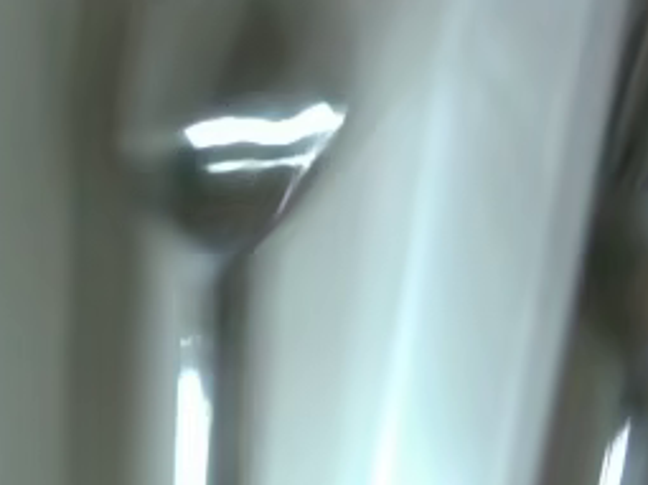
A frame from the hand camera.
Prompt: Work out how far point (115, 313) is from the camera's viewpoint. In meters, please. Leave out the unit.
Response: 0.182

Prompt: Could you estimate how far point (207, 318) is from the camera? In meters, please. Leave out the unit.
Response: 0.184

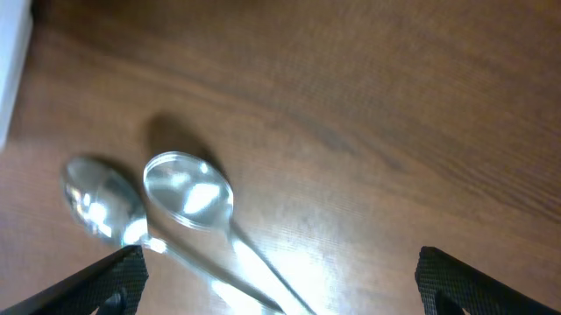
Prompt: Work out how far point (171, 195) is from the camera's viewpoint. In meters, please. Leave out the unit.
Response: 0.170

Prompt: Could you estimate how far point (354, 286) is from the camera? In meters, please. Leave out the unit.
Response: 0.223

